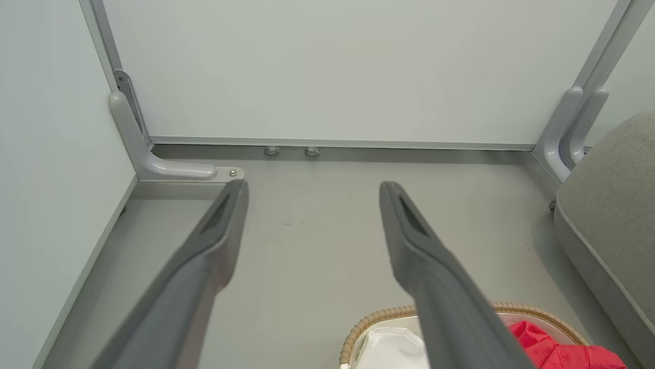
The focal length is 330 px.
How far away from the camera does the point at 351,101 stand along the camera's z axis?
69.9cm

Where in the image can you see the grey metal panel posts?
(97,28)

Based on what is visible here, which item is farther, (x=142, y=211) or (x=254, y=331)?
(x=142, y=211)

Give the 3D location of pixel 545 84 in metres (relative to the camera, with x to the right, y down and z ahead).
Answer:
(0.454, -0.210, 0.713)

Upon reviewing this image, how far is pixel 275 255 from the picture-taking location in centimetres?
55.7

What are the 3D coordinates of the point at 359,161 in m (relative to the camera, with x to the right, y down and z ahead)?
(0.072, -0.052, 0.770)

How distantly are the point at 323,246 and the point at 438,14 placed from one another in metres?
0.460

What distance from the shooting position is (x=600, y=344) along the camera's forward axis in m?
0.516

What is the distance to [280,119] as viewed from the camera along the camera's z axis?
0.710 m

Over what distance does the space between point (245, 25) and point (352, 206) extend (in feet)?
1.276

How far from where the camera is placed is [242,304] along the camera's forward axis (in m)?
0.488

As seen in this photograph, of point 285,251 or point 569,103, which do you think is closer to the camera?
point 285,251

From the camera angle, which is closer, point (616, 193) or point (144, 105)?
point (616, 193)

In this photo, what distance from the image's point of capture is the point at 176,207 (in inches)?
23.41

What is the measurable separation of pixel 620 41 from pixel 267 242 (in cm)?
79.4

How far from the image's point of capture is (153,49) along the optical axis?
0.572 m

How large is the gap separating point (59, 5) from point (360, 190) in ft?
1.865

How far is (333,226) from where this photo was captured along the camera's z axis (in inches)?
24.52
